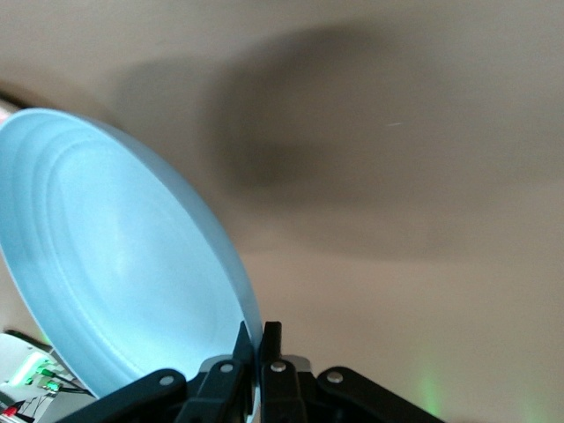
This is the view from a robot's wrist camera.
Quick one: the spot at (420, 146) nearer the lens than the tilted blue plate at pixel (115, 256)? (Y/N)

N

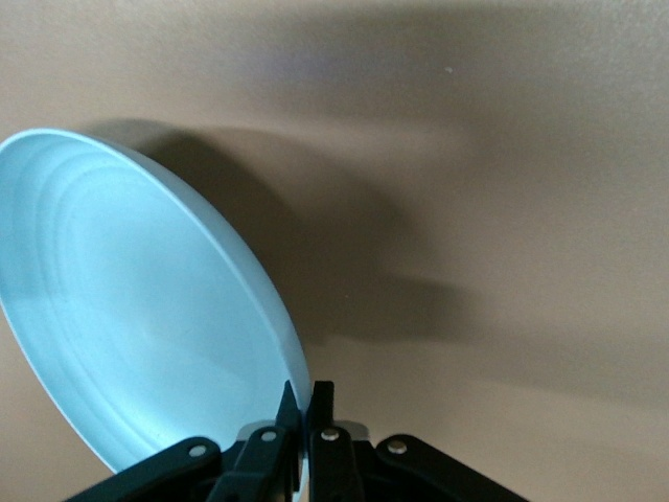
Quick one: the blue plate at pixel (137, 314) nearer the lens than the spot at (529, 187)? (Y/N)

N

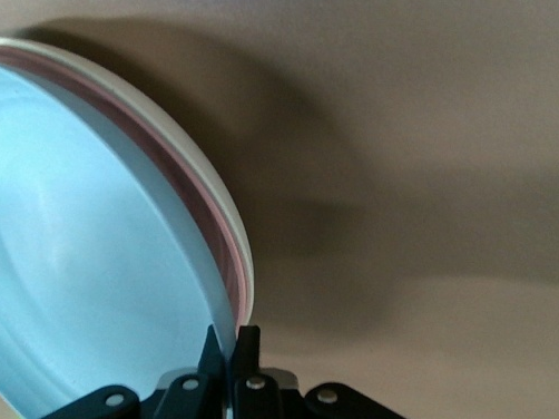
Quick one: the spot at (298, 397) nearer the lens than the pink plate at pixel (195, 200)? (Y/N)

Y

